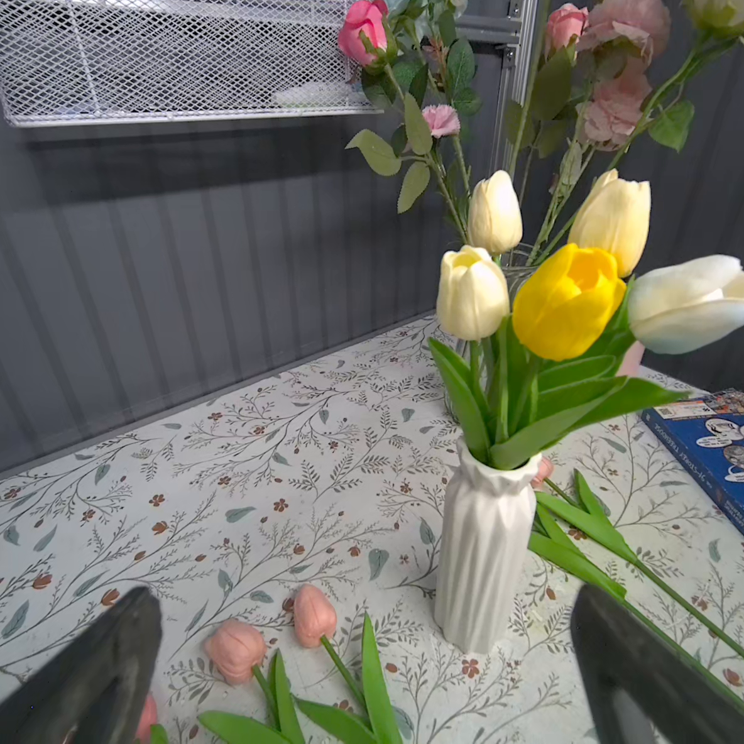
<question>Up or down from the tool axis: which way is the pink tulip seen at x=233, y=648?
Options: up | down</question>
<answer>down</answer>
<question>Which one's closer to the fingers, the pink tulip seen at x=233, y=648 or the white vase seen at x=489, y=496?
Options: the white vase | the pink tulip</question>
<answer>the white vase</answer>
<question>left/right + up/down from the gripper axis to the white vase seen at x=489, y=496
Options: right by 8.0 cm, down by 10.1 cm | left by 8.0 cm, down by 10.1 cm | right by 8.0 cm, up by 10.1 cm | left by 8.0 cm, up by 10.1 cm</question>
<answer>right by 8.0 cm, down by 10.1 cm</answer>
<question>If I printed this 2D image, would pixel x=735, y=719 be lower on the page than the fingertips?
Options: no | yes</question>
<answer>yes</answer>
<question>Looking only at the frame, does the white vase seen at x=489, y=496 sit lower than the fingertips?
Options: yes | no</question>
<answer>no</answer>
